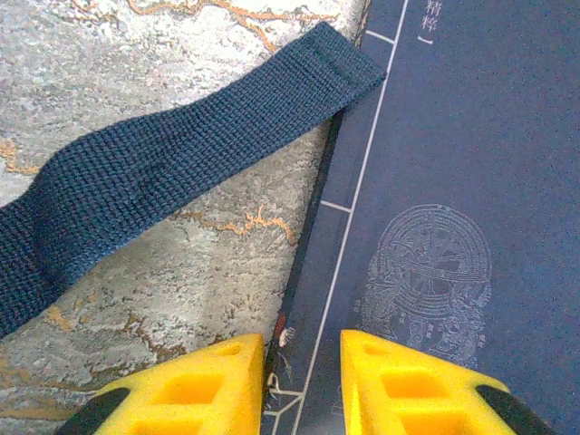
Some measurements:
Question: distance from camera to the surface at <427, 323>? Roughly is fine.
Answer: Depth: 101 mm.

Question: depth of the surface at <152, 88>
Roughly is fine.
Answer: Maybe 85 mm.

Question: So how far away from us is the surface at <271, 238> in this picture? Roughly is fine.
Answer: 96 mm or so.

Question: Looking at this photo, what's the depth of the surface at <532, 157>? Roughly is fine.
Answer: 113 mm or so.

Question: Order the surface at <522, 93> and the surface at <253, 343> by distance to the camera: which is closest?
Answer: Should be the surface at <253, 343>.

